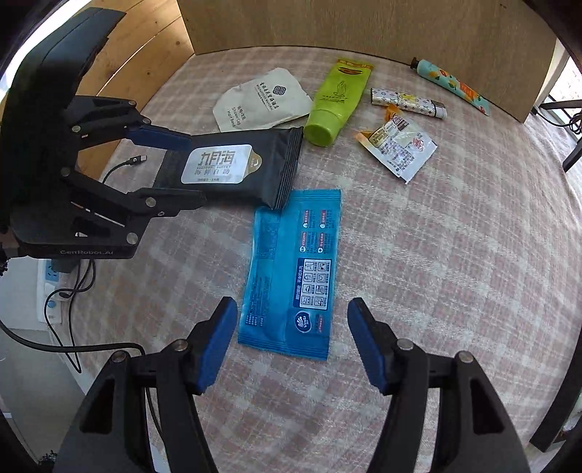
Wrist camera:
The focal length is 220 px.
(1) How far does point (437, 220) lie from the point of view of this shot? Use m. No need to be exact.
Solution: Approximately 0.15 meters
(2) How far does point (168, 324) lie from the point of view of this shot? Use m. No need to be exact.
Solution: Approximately 0.17 meters
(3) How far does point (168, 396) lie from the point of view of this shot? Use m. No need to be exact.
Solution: Approximately 0.05 meters
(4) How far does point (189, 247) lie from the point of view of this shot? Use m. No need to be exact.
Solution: Approximately 0.18 meters
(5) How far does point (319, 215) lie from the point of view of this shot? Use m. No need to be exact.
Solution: Approximately 0.16 meters
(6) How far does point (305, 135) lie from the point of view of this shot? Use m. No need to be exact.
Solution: Approximately 0.17 meters
